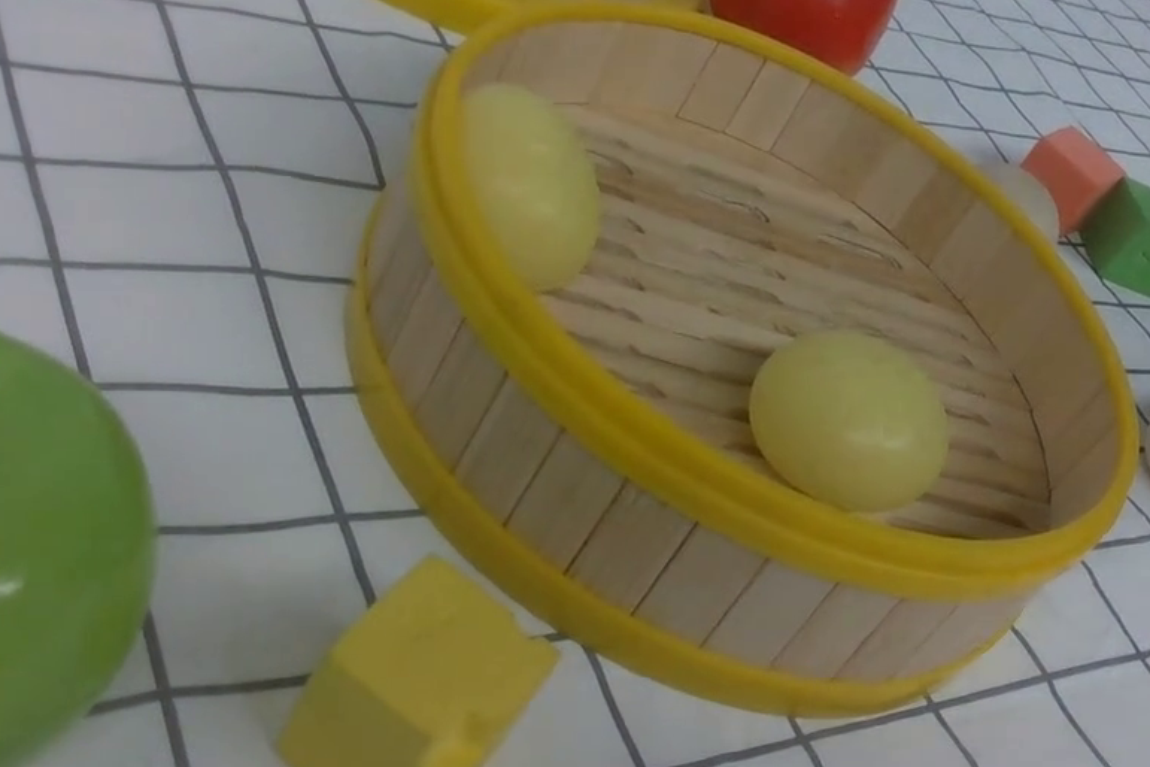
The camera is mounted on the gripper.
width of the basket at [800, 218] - 18.2 centimetres.
